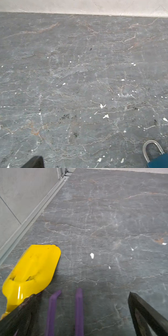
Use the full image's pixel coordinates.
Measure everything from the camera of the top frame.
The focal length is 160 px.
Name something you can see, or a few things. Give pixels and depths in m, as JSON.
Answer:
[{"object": "dark floor", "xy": [125, 79], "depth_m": 0.345}]

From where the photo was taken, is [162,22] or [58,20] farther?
[58,20]

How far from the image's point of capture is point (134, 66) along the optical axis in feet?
1.182

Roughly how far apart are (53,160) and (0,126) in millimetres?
141

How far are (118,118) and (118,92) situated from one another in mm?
58

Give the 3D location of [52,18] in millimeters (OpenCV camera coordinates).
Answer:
(-106, -223, 600)

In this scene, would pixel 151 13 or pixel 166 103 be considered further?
pixel 151 13

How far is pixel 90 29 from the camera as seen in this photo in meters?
0.500

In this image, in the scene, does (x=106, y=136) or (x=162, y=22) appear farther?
(x=162, y=22)

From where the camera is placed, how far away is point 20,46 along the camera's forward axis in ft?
1.744

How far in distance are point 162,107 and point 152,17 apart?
0.312m

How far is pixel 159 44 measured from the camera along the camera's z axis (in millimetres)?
384

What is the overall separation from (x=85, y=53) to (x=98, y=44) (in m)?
0.045

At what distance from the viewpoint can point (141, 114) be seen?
28.6 cm

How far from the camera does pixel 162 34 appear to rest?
0.402 m

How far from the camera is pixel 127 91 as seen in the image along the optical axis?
1.070ft

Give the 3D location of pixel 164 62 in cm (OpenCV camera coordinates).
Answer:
(19.2, -4.7, 34.3)

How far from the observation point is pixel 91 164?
26.4 centimetres
